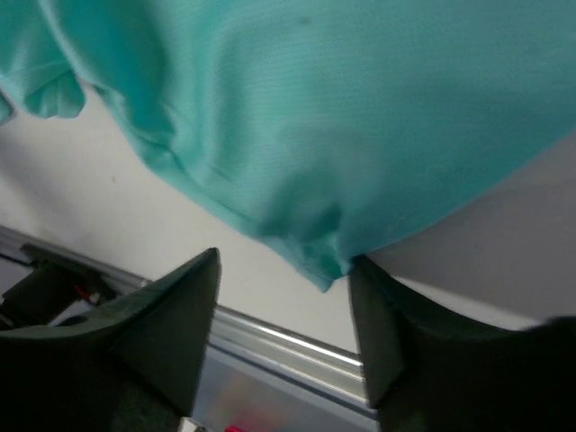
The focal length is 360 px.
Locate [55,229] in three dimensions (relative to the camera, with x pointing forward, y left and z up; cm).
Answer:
(37.8, 25.9, -1.7)

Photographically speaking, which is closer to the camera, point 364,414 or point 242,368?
point 364,414

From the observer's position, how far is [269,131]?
0.12 metres

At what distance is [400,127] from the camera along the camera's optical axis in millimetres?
95

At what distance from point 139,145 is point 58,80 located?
37mm

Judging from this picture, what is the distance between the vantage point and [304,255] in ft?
0.47

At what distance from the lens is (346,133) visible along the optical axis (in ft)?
0.34

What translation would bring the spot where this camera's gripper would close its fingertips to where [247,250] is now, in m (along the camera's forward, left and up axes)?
(0.043, 0.020, -0.001)

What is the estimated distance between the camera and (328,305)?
184 mm

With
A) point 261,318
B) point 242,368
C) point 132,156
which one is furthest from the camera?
point 242,368

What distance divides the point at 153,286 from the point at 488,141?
98 millimetres

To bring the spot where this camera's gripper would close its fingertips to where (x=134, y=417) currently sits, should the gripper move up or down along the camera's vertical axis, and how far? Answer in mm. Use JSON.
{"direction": "down", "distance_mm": 25}

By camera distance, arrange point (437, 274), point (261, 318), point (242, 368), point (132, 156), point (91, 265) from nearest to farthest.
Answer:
point (437, 274) < point (132, 156) < point (261, 318) < point (242, 368) < point (91, 265)

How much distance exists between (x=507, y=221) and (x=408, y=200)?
0.095ft

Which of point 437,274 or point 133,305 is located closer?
point 133,305

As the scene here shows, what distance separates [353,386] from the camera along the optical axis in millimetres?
229

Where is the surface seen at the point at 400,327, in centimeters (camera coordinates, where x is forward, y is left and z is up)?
(7.5, -2.2, -2.4)

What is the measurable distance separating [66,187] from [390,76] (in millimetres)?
282

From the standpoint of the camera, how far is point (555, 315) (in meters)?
0.12

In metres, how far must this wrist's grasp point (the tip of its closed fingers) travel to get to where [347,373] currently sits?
0.12

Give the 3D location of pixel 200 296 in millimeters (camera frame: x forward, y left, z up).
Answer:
(118, 32, -28)

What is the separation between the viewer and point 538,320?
120 millimetres

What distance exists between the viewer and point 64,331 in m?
0.06

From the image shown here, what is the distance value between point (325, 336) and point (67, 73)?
0.588ft

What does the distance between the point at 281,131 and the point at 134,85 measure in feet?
0.18

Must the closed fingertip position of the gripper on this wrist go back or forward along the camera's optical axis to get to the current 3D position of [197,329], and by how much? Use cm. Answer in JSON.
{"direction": "back", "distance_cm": 3.4}

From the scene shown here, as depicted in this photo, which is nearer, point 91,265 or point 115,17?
point 115,17
